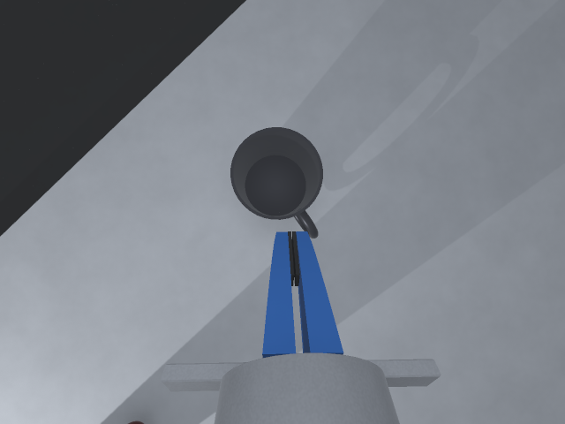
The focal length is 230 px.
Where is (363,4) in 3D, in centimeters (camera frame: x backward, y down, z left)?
(-33.6, -30.2, -11.8)

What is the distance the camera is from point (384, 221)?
1.094 ft

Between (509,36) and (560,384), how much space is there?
0.52 metres

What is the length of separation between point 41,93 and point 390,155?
1322 millimetres

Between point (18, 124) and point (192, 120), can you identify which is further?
point (18, 124)

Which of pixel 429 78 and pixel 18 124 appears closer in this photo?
pixel 429 78

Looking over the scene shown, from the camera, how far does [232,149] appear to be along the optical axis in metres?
0.33

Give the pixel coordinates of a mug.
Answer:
(278, 176)

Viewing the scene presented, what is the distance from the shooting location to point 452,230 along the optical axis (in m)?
0.34

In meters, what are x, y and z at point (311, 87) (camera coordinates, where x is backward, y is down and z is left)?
(-0.331, -0.178, -0.041)

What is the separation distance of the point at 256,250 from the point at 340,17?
1.175 feet

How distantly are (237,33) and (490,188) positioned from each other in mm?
433

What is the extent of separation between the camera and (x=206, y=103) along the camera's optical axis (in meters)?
0.32

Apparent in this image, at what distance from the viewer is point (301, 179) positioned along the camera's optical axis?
1.065 feet

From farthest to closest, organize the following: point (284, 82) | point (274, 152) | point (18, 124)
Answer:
point (18, 124), point (284, 82), point (274, 152)

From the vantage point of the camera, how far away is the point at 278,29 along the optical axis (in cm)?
33.0

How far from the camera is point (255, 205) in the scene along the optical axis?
321mm

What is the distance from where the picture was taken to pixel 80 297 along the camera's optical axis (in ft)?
1.03
